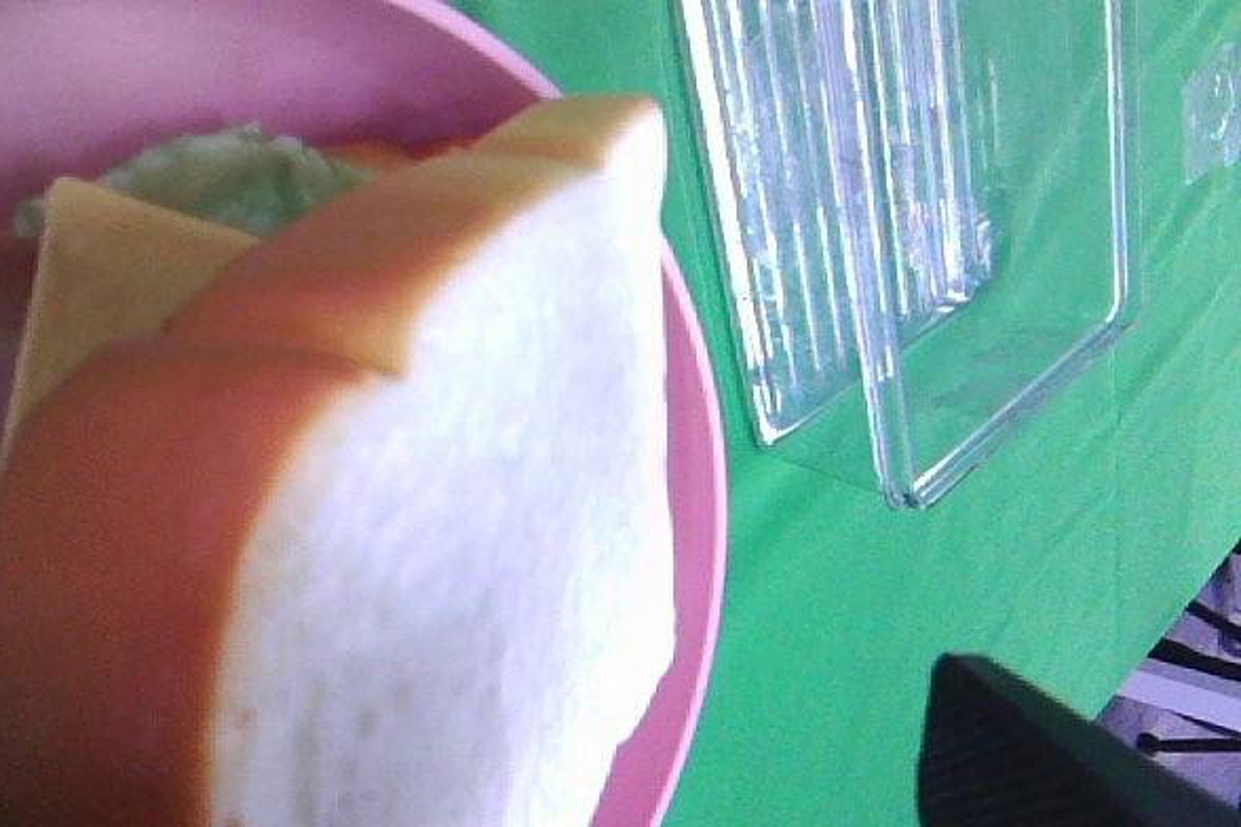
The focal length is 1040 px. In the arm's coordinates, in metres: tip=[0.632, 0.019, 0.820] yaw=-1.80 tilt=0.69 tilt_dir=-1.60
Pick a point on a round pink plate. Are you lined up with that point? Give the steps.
Round pink plate: pixel (20, 93)
Where the gripper would land, going straight down: (239, 540)
Error right in the image ≈ -0.032 m
Error up in the image ≈ 0.073 m
Image right, in the arm's axes = (cos(yaw), sin(yaw)) = (cos(-1.80), sin(-1.80)) = (-0.227, -0.974)
Image up, in the arm's axes = (-sin(yaw), cos(yaw)) = (0.974, -0.227)
Move = error right × image right + error up × image up = -0.032 × (-0.227, -0.974) + 0.073 × (0.974, -0.227) = (0.078, 0.015) m
Goal = tip + move = (0.632, 0.019) + (0.078, 0.015) = (0.710, 0.034) m
Distance to move = √(0.078² + 0.015²) = 0.079 m
Lined up (within 0.02 m)? 0.079 ≥ 0.02, so no
